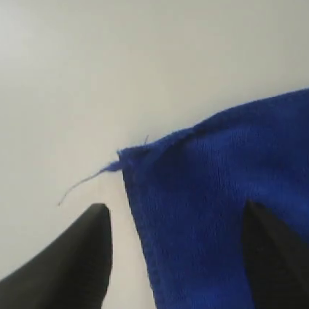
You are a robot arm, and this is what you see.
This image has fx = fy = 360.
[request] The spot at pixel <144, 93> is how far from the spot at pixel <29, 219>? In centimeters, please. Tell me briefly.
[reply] Estimated: 10.1cm.
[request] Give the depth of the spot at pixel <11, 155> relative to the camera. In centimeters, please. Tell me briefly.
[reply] Roughly 22.4cm.
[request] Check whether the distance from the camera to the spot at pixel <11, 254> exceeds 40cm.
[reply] nope
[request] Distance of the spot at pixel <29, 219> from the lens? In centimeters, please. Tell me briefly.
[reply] Approximately 22.0cm.
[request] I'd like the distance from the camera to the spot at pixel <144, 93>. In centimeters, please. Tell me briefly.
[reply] 20.9cm, roughly.
